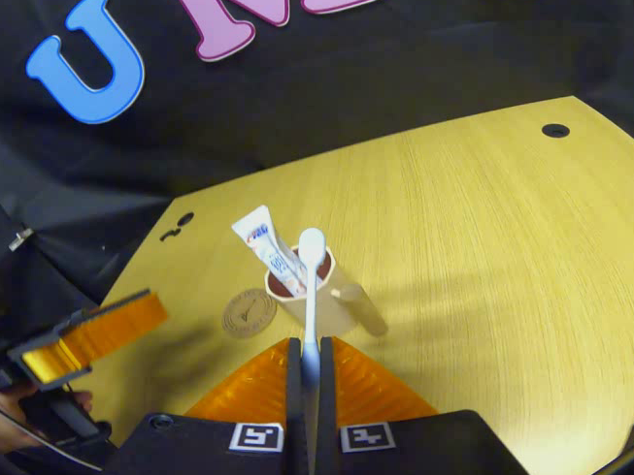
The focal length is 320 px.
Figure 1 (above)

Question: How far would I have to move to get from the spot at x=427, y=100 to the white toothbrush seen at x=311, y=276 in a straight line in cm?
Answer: 51.8

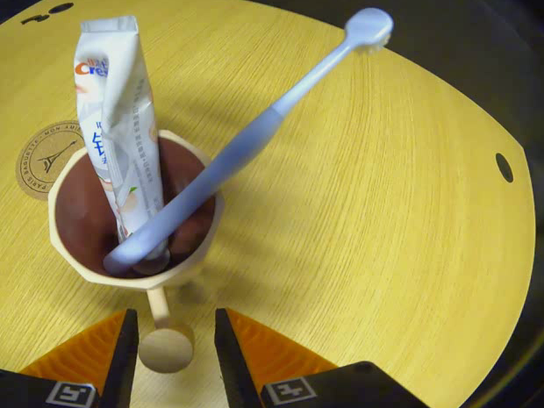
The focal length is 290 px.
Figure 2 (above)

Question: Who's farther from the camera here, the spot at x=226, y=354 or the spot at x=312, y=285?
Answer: spot at x=312, y=285

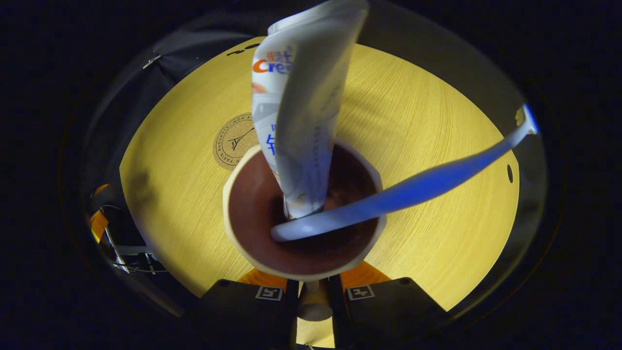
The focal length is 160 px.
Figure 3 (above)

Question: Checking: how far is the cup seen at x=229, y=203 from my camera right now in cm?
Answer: 7.3

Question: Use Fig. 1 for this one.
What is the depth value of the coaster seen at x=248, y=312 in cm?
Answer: 42.2

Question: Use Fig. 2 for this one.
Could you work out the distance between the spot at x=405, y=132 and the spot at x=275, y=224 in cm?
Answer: 20.6

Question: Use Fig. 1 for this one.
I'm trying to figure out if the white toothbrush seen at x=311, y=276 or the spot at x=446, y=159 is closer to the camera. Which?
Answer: white toothbrush seen at x=311, y=276

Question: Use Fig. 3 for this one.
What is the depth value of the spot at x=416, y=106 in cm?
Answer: 17.9

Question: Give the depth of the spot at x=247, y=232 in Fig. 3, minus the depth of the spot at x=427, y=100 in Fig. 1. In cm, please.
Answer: -43.4

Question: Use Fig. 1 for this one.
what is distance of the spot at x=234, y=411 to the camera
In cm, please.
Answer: 8.3

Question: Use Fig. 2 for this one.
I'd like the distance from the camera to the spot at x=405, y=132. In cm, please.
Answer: 29.5

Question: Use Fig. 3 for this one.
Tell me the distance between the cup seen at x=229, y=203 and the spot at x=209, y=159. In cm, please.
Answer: 16.2

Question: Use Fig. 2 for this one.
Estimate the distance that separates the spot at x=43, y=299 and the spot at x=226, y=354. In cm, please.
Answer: 15.7

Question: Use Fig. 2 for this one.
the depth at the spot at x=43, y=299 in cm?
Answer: 15.2

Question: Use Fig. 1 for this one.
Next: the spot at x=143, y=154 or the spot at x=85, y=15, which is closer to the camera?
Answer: spot at x=85, y=15

